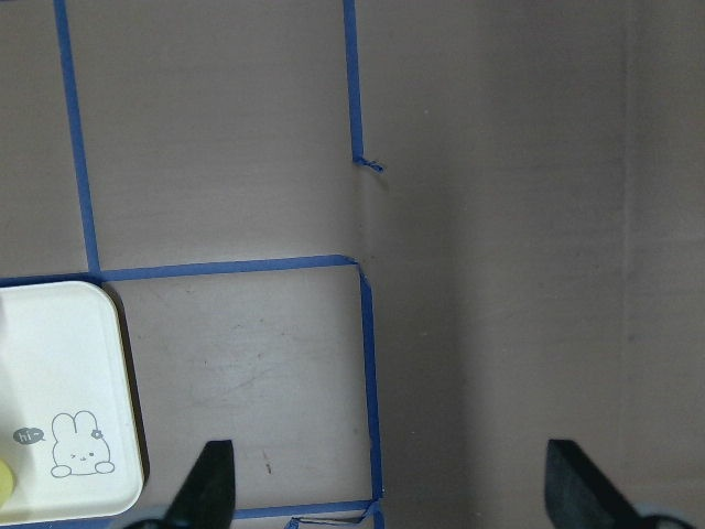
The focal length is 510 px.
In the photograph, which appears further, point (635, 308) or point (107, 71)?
point (635, 308)

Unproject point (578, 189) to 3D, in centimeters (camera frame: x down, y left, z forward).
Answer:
(-6.9, -19.9, 45.5)

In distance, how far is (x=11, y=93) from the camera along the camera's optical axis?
1.410ft

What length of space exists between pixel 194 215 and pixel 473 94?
0.867 ft

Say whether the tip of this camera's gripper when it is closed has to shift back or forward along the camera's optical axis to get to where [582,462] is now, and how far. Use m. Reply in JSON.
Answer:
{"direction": "back", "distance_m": 0.031}

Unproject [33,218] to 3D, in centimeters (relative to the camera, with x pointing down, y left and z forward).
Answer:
(-4.2, 28.1, 44.5)

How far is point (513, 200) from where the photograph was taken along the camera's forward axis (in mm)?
455

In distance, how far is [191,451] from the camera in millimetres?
481

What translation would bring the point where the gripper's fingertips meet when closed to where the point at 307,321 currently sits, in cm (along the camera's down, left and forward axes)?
(-0.8, 5.6, 30.5)

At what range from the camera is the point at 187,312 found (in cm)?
46.1

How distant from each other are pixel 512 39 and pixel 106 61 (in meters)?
0.344

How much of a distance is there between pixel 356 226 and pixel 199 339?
17.6 centimetres

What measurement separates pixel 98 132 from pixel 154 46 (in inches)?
3.43

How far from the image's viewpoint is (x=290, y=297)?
1.516ft

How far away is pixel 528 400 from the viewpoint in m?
0.483

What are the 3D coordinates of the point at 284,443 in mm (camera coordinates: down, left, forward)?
(167, 67, 483)

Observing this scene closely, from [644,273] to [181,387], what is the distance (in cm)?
43.9

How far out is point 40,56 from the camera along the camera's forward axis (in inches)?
16.79

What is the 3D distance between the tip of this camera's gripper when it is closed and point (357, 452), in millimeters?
347

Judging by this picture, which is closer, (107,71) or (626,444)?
(107,71)

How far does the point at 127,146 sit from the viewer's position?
439 mm

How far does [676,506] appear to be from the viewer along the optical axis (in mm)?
504

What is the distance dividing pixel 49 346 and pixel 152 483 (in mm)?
160

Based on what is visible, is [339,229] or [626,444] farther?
[626,444]

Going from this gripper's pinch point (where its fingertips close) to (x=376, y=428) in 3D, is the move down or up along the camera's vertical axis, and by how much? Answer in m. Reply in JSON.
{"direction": "down", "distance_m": 0.095}
